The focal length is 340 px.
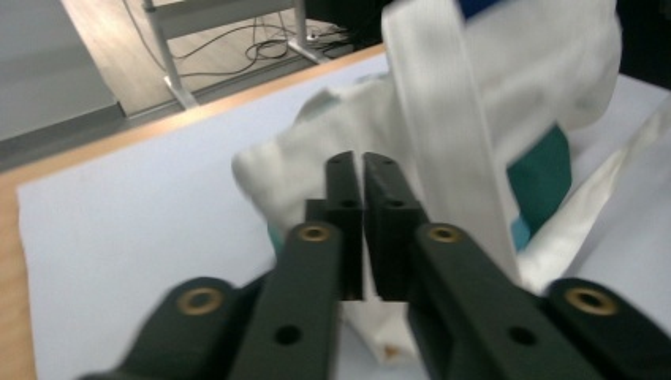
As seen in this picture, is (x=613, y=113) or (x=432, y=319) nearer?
(x=432, y=319)

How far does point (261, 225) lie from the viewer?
0.303m

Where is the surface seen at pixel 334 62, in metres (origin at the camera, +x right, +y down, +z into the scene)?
(-0.002, -0.207, 0.557)

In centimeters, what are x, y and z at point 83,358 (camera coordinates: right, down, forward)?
(-16.4, 10.9, 22.2)

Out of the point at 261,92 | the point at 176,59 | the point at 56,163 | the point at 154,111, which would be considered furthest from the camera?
the point at 176,59

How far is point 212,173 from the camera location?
351 mm

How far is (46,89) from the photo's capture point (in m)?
1.320

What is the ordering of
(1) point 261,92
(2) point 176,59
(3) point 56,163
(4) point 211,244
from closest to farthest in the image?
(4) point 211,244
(3) point 56,163
(1) point 261,92
(2) point 176,59

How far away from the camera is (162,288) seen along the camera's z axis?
10.14 inches

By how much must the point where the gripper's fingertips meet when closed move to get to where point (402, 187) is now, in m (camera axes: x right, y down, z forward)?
(0.008, -0.003, -0.018)

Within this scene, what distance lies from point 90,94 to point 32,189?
1381mm

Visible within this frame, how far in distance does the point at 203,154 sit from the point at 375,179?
317 millimetres

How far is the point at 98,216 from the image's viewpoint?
0.309 meters

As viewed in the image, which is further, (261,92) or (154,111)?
(154,111)

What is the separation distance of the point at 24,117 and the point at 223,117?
4.616 ft

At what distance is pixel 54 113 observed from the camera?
1379mm

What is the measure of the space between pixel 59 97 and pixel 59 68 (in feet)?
0.376

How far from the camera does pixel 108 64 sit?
191.4cm

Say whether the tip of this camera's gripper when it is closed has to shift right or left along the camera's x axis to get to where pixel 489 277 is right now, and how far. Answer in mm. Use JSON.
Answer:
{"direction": "right", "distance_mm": 19}

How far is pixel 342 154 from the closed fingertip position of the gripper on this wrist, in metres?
0.021

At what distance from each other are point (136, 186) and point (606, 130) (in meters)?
0.529

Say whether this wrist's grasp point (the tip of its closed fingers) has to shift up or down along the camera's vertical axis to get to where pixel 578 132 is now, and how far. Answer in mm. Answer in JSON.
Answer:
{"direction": "up", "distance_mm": 70}

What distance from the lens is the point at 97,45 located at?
209.6cm

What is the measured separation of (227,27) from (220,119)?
2234mm

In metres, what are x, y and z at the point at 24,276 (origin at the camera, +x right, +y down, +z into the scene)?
(-0.249, 0.069, 0.272)

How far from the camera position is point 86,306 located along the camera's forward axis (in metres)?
0.247

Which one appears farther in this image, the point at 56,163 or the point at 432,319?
the point at 56,163
